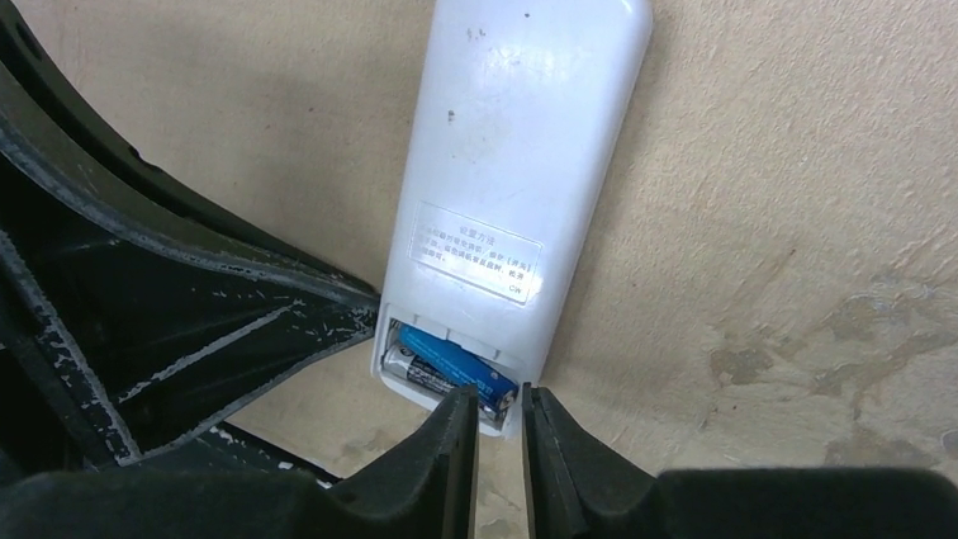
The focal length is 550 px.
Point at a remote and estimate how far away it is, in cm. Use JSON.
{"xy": [520, 175], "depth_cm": 14.2}
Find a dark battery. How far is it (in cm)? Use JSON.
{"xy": [408, 363], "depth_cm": 17.6}
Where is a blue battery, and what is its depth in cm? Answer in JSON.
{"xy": [461, 367], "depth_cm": 16.5}
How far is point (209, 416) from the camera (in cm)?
15.4
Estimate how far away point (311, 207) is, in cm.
19.2
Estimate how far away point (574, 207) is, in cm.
13.9
